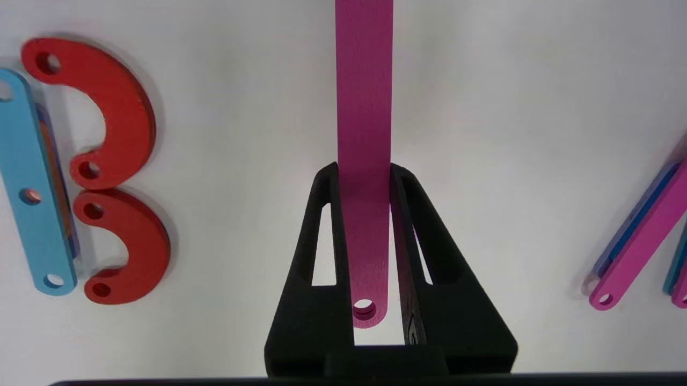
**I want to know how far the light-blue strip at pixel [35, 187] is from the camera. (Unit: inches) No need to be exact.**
~7 inches.

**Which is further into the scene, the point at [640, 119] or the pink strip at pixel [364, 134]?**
The point at [640, 119].

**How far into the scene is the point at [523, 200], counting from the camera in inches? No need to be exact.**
~8 inches.

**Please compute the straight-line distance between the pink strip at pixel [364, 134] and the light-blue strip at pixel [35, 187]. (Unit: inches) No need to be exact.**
~7 inches.

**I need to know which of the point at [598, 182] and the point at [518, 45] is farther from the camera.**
The point at [598, 182].

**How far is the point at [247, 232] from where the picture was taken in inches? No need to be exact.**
~8 inches.

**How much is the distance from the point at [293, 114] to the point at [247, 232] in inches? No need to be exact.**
~3 inches.

